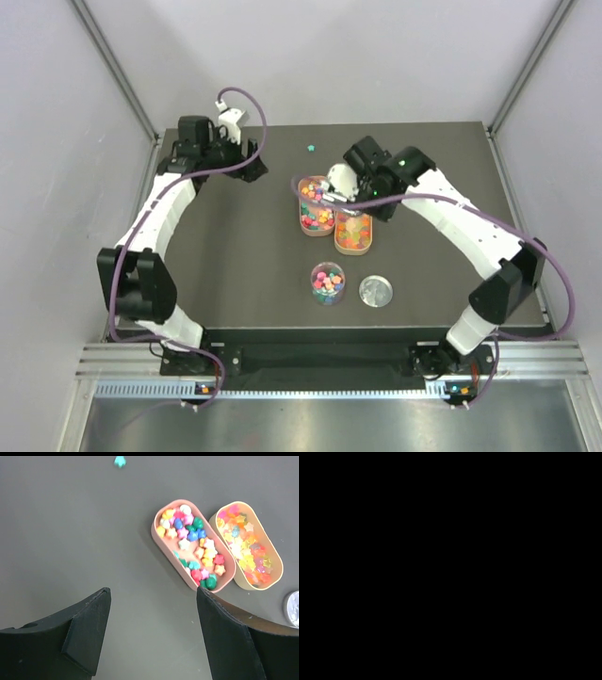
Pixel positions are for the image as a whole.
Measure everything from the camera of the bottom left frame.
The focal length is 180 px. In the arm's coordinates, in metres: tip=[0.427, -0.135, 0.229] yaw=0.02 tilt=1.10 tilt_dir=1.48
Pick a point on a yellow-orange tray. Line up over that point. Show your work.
Yellow-orange tray: pixel (274, 578)
Spot straight below the gripper: (133, 601)
Error right in the picture ≈ 0.299 m
Error up in the picture ≈ 0.047 m
Picture right, in the arm's axes = (cos(yaw), sin(yaw)) = (cos(0.02), sin(0.02)) = (1.000, 0.020)
Picture up, in the arm's axes = (-sin(yaw), cos(yaw)) = (-0.020, 1.000)
Move = error right * picture right + error up * picture up = 0.299 * (1.000, 0.020) + 0.047 * (-0.020, 1.000) = (0.298, 0.053) m
Goal = tip + move = (0.427, -0.135) + (0.298, 0.053) = (0.725, -0.082) m
Length of the move = sqrt(0.298^2 + 0.053^2) = 0.303 m
Lined up already (within 0.02 m)? 0.303 >= 0.02, so no
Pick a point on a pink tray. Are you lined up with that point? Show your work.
Pink tray: pixel (164, 550)
Spot straight below the gripper: (133, 601)
Error right in the picture ≈ 0.058 m
Error up in the picture ≈ 0.097 m
Picture right, in the arm's axes = (cos(yaw), sin(yaw)) = (cos(0.02), sin(0.02)) = (1.000, 0.020)
Picture up, in the arm's axes = (-sin(yaw), cos(yaw)) = (-0.020, 1.000)
Move = error right * picture right + error up * picture up = 0.058 * (1.000, 0.020) + 0.097 * (-0.020, 1.000) = (0.056, 0.098) m
Goal = tip + move = (0.427, -0.135) + (0.056, 0.098) = (0.483, -0.037) m
Length of the move = sqrt(0.056^2 + 0.098^2) = 0.113 m
Lined up (within 0.02 m)? 0.113 >= 0.02, so no
